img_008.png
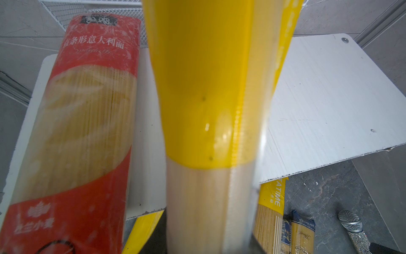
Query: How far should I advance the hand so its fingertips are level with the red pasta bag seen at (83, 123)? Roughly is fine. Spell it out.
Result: Five centimetres
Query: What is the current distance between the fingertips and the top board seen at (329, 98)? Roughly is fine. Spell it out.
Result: Twenty-two centimetres
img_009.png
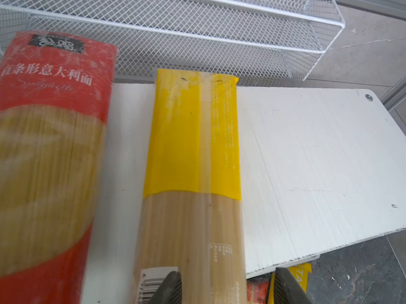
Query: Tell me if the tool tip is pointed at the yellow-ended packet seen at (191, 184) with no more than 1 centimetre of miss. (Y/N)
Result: N
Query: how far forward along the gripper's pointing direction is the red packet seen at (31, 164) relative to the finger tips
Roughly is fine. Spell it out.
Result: Six centimetres
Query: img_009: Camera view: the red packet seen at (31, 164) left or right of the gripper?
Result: Left
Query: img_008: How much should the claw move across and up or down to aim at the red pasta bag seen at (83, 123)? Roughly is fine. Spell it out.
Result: Ten centimetres left, three centimetres up
